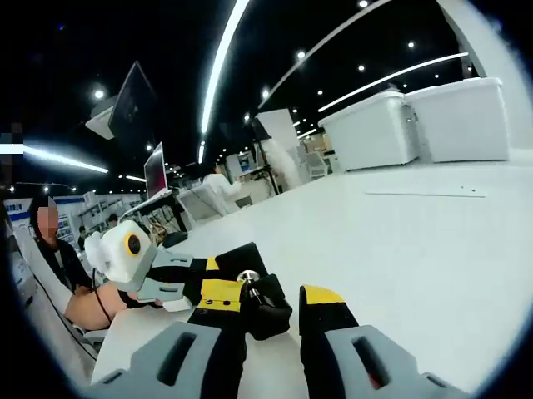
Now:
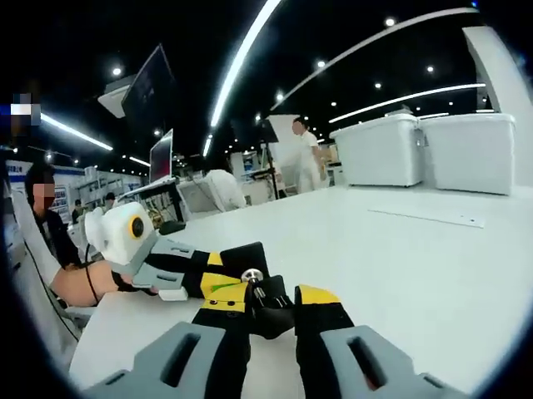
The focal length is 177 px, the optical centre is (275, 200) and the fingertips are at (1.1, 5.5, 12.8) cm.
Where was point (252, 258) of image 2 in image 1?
[247, 259]
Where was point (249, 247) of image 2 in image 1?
[242, 248]
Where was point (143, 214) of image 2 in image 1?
[138, 231]
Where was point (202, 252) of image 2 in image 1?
[200, 259]
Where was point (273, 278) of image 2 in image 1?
[268, 277]
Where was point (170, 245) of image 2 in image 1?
[169, 257]
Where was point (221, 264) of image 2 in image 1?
[217, 269]
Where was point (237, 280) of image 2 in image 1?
[234, 283]
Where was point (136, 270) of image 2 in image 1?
[139, 286]
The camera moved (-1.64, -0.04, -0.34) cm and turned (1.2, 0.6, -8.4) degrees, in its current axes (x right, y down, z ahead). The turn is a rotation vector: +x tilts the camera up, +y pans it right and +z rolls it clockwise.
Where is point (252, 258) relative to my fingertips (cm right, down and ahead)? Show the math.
Match in image 1: (247, 259)
Lens distortion: small
With the camera's turn undone = (247, 259) rotated by (-1.2, -0.6, 8.4) degrees = (236, 258)
Shift in x = 236 - 252 = -16 px
Pixels from centre = 236 - 275 = -39 px
Depth = (focal length * move right - pixels from centre * move ahead) / shift = (177 * (-1.64) - (-39) * (-0.34)) / (-16) = (-290.28 - 13.26) / (-16) = -303.54 / (-16) = 19.0 cm
Right of the camera: about -2.6 cm
Down from the camera: about 6.5 cm
From the fingertips = (right, down, depth) - fingertips = (-2.6, 6.5, 19.0) - (1.1, 5.5, 12.8) = (-3.7, 1.0, 6.2) cm
Would closing now pinch that exact spot? no
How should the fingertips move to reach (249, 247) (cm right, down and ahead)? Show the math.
Match in image 1: (242, 248)
Lens distortion: small
With the camera's turn undone = (242, 248) rotated by (-1.2, -0.6, 8.4) degrees = (233, 247)
Shift in x = 233 - 249 = -16 px
Pixels from centre = 233 - 275 = -42 px
Depth = (focal length * move right - pixels from centre * move ahead) / shift = (177 * (-1.64) - (-42) * (-0.34)) / (-16) = (-290.28 - 14.28) / (-16) = -304.56 / (-16) = 19.0 cm
Right of the camera: about -2.9 cm
Down from the camera: about 5.2 cm
From the fingertips = (right, down, depth) - fingertips = (-2.9, 5.2, 19.0) - (1.1, 5.5, 12.8) = (-4.0, -0.3, 6.2) cm
Would closing now pinch that exact spot? no
